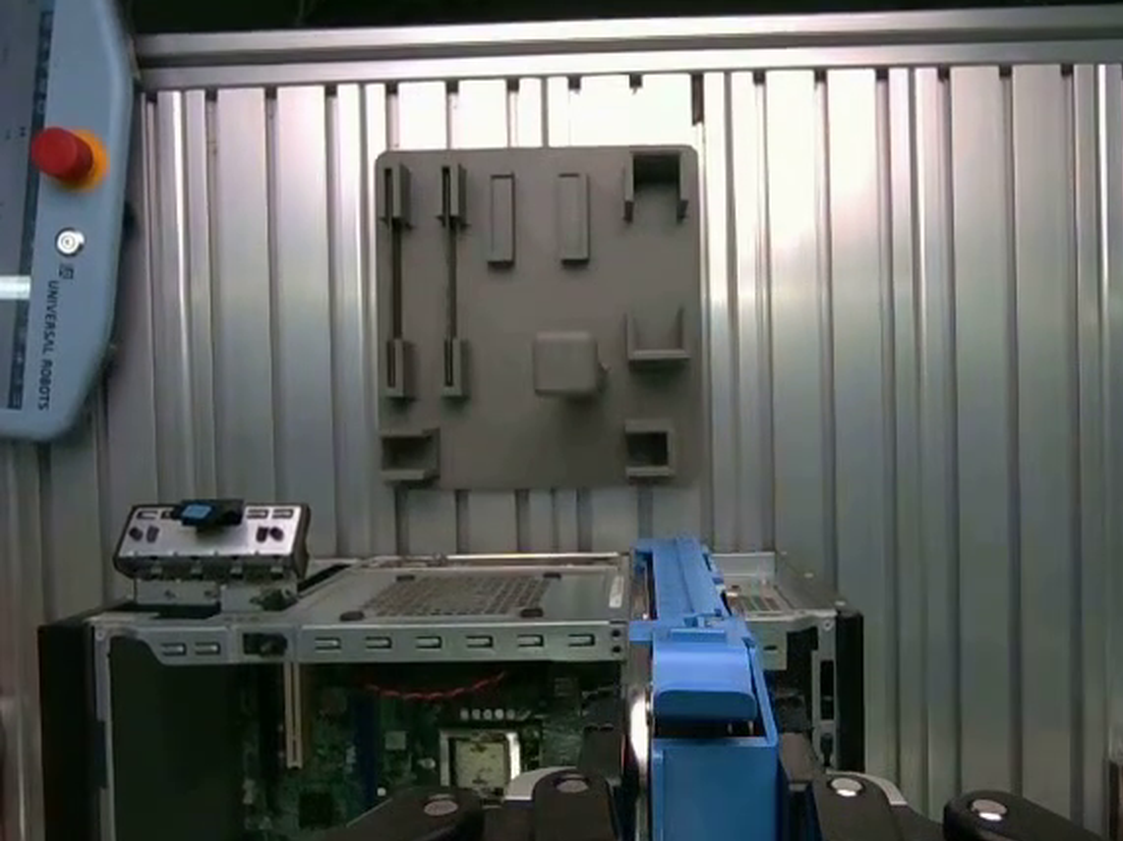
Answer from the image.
1. Roughly how far is the grey fixture plate @ [535, 311] from the teach pendant @ [50, 185] in the actual scene? I need it in centimeters.
About 30.5 centimeters, straight-line.
2. Is the grey fixture plate's width under 40 centimeters? Yes or no?
Yes
3. Need depth of the teach pendant from the camera. I need it in centimeters.
Roughly 47.0 centimeters from the viewpoint.
